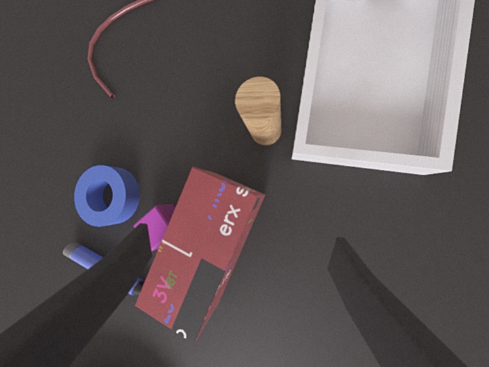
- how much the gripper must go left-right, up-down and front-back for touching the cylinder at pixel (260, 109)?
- Right: 1.1 centimeters, up: 6.9 centimeters, forward: 4.6 centimeters.
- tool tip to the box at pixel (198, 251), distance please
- 4.3 centimeters.
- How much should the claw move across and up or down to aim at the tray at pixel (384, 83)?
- Right: 11.7 centimeters, up: 8.7 centimeters.
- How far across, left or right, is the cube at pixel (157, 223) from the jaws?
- Left: 7.5 centimeters.
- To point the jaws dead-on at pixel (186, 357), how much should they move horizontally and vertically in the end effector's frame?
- Left: 5.5 centimeters, down: 15.4 centimeters.
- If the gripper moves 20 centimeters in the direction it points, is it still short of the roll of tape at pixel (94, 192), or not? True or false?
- False.
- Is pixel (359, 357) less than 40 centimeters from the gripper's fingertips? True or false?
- True.
